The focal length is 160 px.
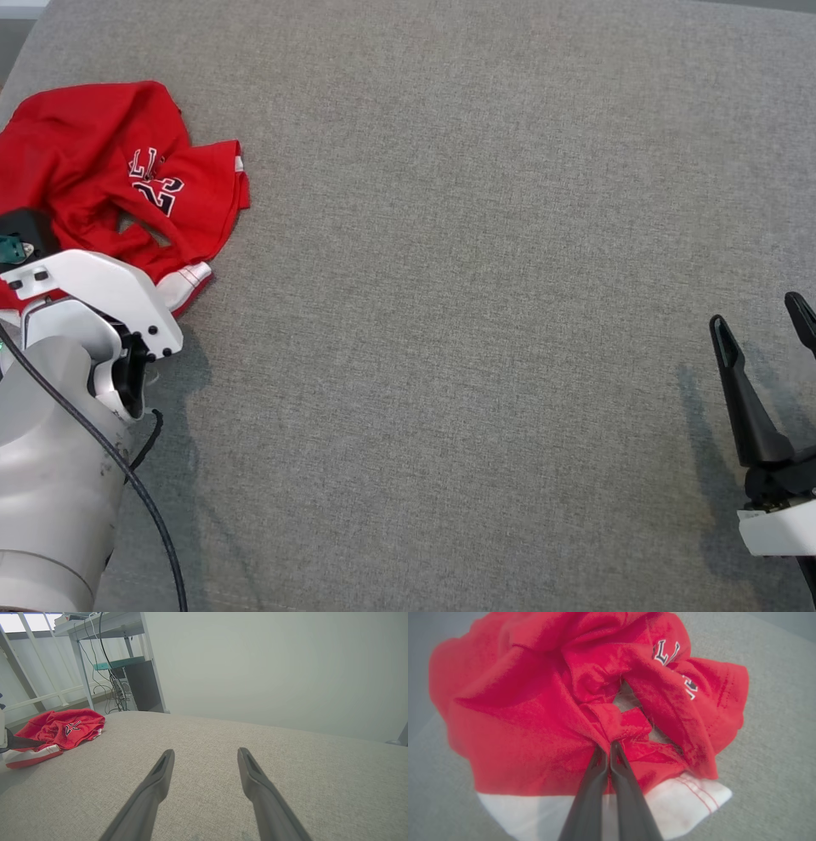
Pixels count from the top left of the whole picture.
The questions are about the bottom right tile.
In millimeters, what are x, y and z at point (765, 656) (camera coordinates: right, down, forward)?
(161, -81, 155)

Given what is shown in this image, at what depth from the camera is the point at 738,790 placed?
10.6cm

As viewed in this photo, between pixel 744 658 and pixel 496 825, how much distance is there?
254mm

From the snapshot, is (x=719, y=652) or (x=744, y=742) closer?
(x=744, y=742)

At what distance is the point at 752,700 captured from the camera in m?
0.132

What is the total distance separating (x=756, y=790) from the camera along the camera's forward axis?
0.348 feet

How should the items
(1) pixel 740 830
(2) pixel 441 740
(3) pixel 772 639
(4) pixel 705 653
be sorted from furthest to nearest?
(3) pixel 772 639
(4) pixel 705 653
(2) pixel 441 740
(1) pixel 740 830

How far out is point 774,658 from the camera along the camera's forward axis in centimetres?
15.6

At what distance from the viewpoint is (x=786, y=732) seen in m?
0.123

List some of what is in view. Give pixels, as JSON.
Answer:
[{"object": "garment", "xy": [535, 707]}]

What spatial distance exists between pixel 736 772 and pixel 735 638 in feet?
0.485

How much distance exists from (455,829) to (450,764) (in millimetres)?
46

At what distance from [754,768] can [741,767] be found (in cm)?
1.1

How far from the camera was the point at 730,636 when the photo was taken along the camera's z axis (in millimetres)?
163

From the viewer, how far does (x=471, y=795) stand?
105 mm

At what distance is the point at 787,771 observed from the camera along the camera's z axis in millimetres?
112

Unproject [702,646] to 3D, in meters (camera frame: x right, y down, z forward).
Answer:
(0.090, -0.088, 0.152)

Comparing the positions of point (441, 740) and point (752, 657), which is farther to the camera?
point (752, 657)
